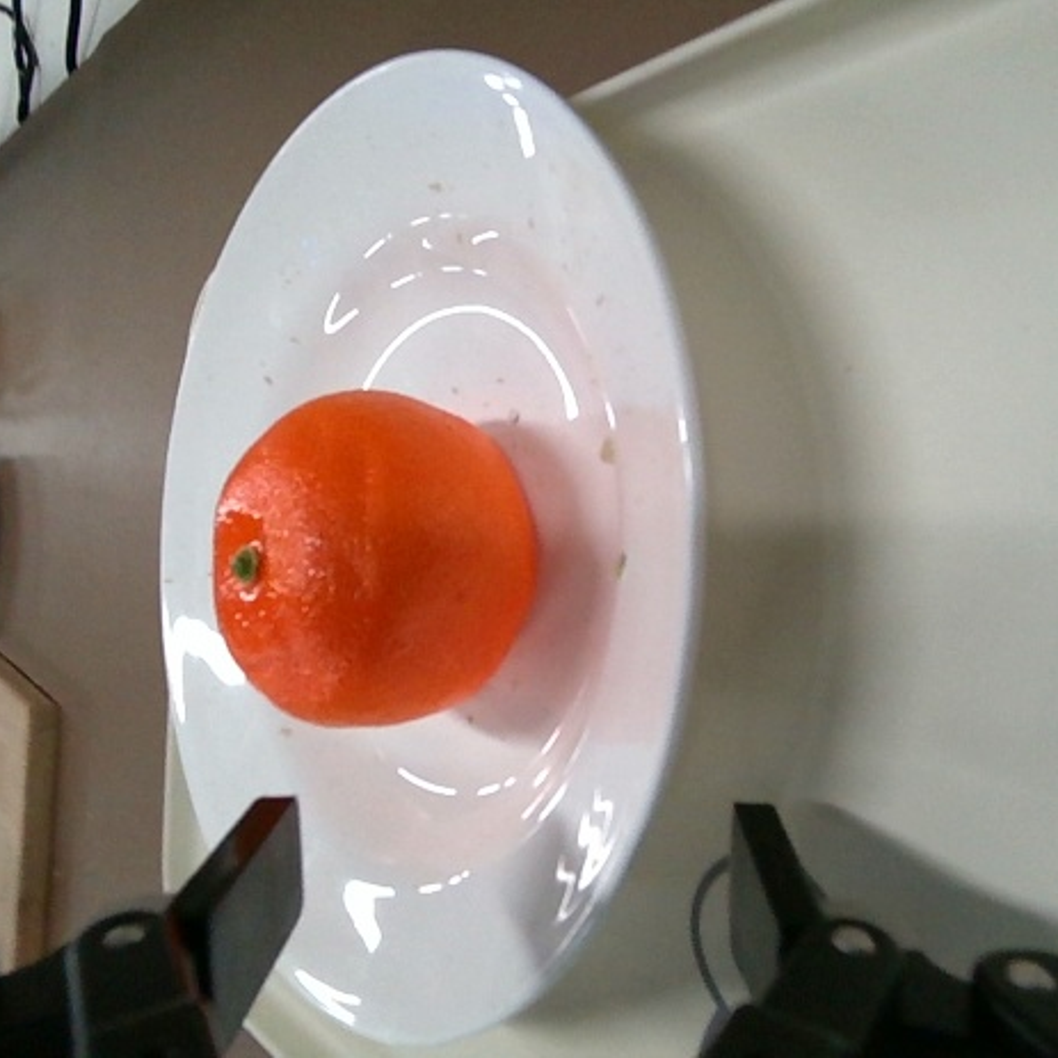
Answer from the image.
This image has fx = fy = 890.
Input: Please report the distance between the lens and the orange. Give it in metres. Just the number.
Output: 0.160
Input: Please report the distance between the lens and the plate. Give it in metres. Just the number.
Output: 0.185
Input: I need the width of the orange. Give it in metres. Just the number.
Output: 0.066
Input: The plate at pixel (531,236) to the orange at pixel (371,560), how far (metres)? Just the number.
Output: 0.076
